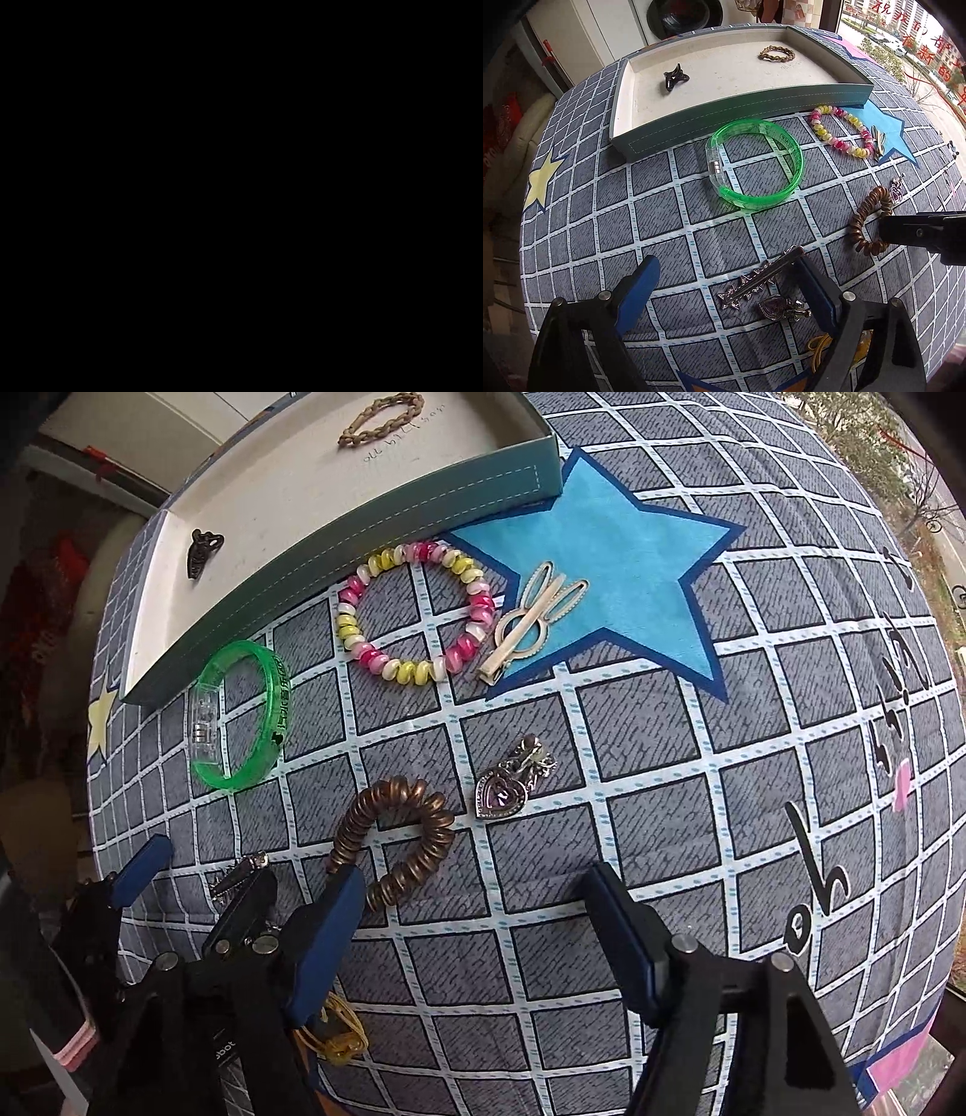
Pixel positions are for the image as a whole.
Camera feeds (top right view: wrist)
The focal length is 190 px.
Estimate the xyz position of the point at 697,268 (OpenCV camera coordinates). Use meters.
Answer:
(-0.019, 0.041, 0.119)

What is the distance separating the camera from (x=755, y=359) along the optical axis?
94mm

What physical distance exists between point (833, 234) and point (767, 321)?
7.6 cm

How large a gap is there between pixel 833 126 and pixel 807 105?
1.31 inches

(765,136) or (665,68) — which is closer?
(765,136)

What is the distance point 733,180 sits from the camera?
139 mm

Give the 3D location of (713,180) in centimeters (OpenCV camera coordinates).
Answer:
(-0.9, -1.7, 12.4)

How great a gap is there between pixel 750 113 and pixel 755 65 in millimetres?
115

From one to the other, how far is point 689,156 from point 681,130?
23 millimetres

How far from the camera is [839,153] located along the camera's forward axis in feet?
0.464

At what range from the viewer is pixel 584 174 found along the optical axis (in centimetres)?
15.9

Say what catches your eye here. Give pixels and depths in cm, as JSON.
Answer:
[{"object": "star-studded metal hair clip", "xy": [754, 283], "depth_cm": 11.1}, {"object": "shallow tray", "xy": [745, 105], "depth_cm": 13.6}]

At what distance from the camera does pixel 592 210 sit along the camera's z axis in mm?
141

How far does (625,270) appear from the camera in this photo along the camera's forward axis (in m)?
0.121

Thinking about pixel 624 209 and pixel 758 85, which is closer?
pixel 624 209

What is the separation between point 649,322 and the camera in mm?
107

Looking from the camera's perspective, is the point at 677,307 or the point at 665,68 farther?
the point at 665,68

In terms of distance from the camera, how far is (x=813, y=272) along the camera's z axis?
87 millimetres
